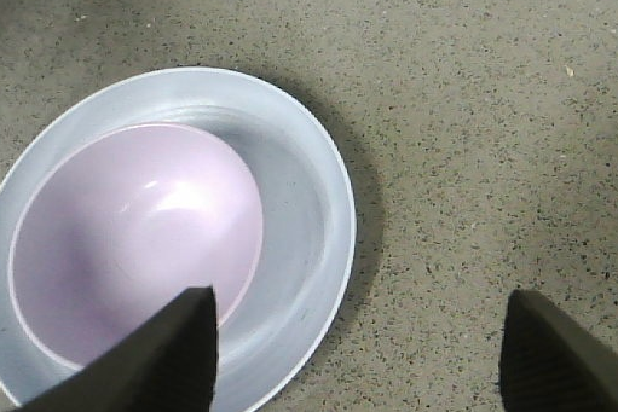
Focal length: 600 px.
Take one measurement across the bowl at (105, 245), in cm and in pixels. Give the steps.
True span ~ 12.9 cm
Opposite edges: (10, 276), (259, 198)
Span in the image = sqrt((259 - 10)**2 + (276 - 198)**2) = 261 px
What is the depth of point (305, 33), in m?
0.427
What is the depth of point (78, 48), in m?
0.450
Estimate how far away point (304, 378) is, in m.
0.325
